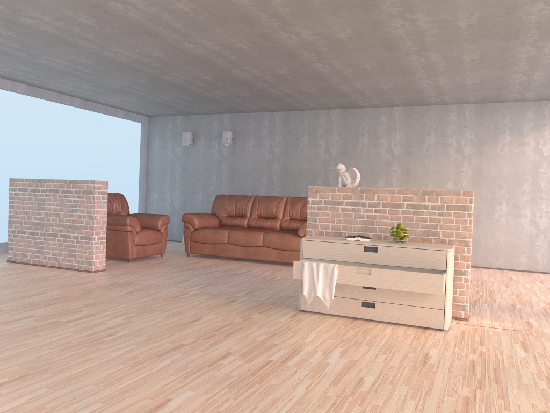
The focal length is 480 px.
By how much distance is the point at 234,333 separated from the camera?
10.7 feet

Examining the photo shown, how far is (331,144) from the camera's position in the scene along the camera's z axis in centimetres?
810

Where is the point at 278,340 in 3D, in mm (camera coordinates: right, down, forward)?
(23, 881, 3143)

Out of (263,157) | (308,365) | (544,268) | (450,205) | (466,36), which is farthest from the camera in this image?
(263,157)

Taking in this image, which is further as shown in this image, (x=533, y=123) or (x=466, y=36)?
(x=533, y=123)

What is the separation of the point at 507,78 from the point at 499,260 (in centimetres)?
275

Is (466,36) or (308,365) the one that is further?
(466,36)

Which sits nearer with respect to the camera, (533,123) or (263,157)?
(533,123)

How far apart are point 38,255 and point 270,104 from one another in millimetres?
4141

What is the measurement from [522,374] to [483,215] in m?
4.88

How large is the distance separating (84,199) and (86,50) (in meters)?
1.66

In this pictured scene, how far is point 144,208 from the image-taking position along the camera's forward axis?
965cm

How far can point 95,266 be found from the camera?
5.48 metres

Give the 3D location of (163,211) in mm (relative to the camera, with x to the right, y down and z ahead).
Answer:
(-2218, 102, 9477)

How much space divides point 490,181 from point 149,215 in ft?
16.8

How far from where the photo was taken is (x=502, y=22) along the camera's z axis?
156 inches

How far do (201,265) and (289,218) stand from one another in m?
1.65

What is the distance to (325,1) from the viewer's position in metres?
3.69

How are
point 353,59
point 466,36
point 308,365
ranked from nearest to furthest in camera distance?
point 308,365 < point 466,36 < point 353,59

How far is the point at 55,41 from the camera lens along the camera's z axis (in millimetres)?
4956

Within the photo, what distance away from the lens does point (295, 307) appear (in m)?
4.11

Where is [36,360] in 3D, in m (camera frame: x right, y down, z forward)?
(-1.30, 0.84, 2.60)

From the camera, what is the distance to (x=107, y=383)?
2.33 meters
